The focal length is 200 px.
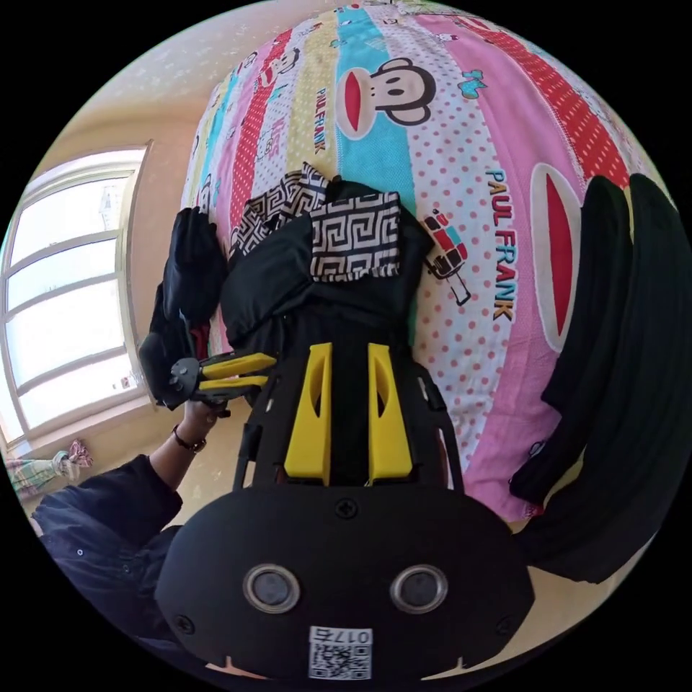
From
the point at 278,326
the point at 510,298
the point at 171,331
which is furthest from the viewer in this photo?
the point at 171,331

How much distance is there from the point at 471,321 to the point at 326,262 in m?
0.206

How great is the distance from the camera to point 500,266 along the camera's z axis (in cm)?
17.4

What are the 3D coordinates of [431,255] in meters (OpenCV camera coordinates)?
(0.104, -0.118, 0.217)

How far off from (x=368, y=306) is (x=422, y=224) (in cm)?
12.8

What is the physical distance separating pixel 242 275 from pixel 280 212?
0.514 feet

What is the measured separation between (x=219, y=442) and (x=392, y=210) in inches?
67.56

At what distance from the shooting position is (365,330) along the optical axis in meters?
0.273

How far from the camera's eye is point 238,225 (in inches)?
15.71

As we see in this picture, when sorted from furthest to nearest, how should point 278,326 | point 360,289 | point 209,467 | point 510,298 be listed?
point 209,467
point 278,326
point 360,289
point 510,298

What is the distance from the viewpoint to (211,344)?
0.648m

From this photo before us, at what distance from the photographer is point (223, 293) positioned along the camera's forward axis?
1.524 feet

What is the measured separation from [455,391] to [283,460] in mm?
236

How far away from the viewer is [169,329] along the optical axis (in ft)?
1.808

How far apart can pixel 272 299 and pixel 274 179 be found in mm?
263

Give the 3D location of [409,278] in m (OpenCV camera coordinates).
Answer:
(0.074, -0.086, 0.219)

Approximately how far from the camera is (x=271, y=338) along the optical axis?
38.6cm

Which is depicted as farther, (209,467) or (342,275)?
(209,467)

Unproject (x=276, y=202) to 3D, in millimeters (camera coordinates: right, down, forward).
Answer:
(-135, -287, 312)

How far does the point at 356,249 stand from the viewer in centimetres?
24.2

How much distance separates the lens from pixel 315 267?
267mm

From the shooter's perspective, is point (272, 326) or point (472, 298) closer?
point (472, 298)

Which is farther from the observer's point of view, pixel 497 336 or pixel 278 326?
pixel 278 326
